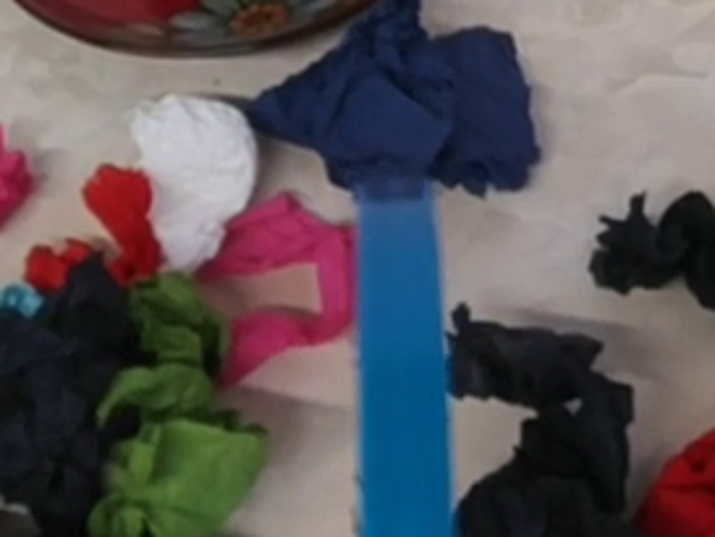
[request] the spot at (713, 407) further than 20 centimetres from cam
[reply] yes
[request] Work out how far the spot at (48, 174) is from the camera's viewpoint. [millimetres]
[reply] The depth is 371 millimetres.
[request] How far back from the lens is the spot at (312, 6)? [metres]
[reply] 0.374 metres.
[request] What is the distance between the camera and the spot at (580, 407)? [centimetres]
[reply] Depth: 29.6 centimetres.
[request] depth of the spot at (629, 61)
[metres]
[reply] It's roughly 0.367 metres from the lens.
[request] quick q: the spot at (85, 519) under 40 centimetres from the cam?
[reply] yes
